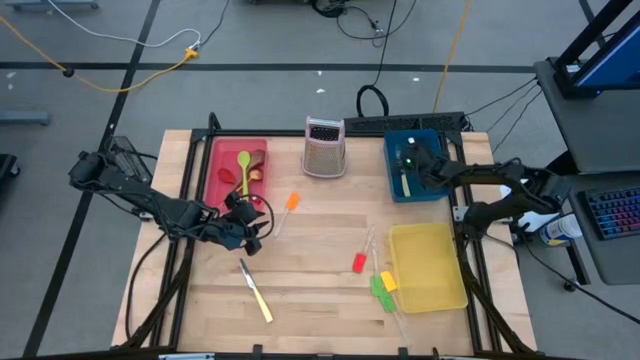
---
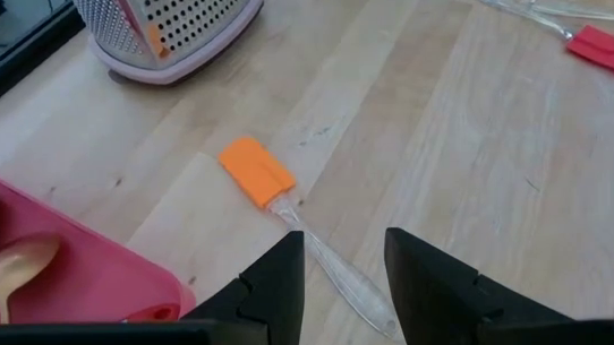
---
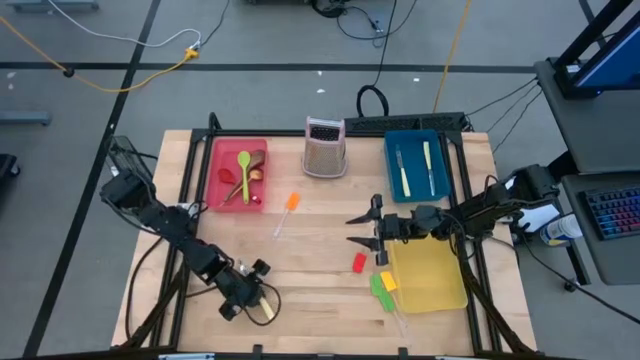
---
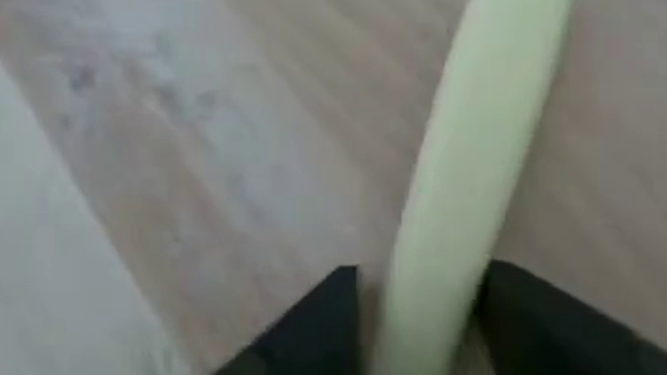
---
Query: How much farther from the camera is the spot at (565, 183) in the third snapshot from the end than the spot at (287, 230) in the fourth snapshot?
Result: 5.5 inches
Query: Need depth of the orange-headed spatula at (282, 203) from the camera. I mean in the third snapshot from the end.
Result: approx. 10.1 inches
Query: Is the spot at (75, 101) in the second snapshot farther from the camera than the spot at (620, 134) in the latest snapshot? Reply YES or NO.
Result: YES
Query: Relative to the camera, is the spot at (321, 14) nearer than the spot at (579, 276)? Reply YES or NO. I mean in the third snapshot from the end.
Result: NO
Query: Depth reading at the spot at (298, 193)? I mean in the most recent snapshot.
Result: approx. 4.3 inches
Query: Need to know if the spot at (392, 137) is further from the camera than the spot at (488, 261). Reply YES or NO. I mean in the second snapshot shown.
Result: YES
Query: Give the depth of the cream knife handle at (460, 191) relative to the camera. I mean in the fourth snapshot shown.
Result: approx. 3.8 inches
